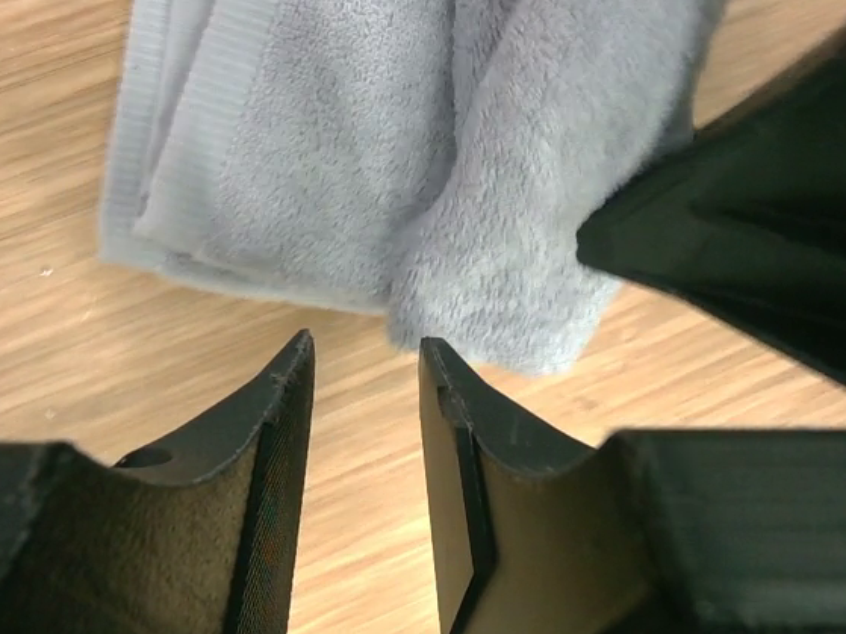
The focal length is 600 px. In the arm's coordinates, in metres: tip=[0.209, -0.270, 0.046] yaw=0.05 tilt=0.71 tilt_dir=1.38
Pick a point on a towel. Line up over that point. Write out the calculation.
Towel: at (380, 112)
Going straight down, the gripper lands at: (349, 316)
Gap right in the picture ≈ 0.007 m
Gap up in the picture ≈ 0.060 m
Picture right, in the arm's axes = (cos(yaw), sin(yaw)) = (cos(0.05), sin(0.05)) = (0.999, 0.050)
Picture up, in the arm's axes = (-sin(yaw), cos(yaw)) = (-0.050, 0.999)
Move = gap right · picture right + gap up · picture up = 0.007 · (0.999, 0.050) + 0.060 · (-0.050, 0.999) = (0.004, 0.060) m
Goal = tip + move = (0.209, -0.270) + (0.004, 0.060) = (0.213, -0.210) m
Distance to move = √(0.004² + 0.060²) = 0.060 m
Lined up before the move (within 0.02 m)? 0.060 ≥ 0.02, so no
